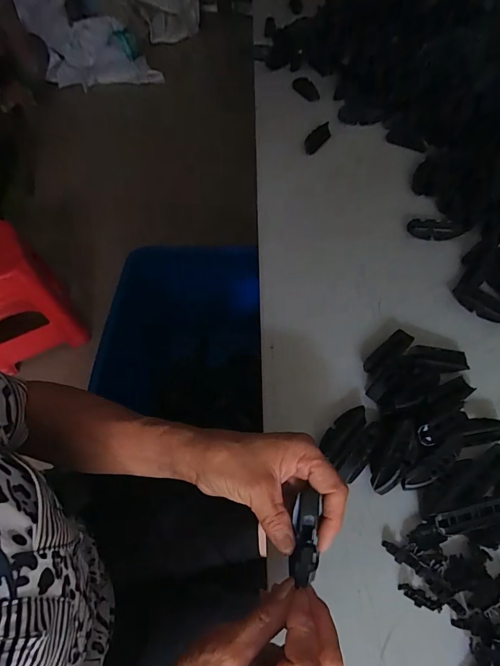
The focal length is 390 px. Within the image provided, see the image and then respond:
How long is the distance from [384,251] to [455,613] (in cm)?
43.0

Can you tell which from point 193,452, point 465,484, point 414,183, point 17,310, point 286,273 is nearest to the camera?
point 193,452

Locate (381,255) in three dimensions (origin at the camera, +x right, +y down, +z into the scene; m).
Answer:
(0.179, -0.094, 0.535)

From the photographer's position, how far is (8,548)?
0.206 metres

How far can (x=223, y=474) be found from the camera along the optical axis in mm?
255

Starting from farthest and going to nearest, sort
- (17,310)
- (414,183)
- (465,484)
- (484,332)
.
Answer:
1. (17,310)
2. (414,183)
3. (484,332)
4. (465,484)

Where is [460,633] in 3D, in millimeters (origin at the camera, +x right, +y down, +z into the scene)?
(167, 235, 251)

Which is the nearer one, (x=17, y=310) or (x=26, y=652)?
(x=26, y=652)

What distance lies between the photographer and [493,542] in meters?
0.289

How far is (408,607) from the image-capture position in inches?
10.55

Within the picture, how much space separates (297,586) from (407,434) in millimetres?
171

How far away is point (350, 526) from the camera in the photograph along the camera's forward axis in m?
0.313

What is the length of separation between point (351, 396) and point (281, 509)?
182 millimetres

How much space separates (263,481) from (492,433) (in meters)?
0.253

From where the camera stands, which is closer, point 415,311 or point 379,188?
point 415,311

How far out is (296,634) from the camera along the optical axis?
19.1cm

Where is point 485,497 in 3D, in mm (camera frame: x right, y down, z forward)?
(209, 146, 304)

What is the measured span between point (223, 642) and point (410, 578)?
0.172 m

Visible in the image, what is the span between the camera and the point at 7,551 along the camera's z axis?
205mm

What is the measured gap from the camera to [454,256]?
52.4 cm

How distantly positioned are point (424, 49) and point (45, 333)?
107.7 cm

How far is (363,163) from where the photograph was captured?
2.219ft

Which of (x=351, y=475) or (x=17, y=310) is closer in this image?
(x=351, y=475)
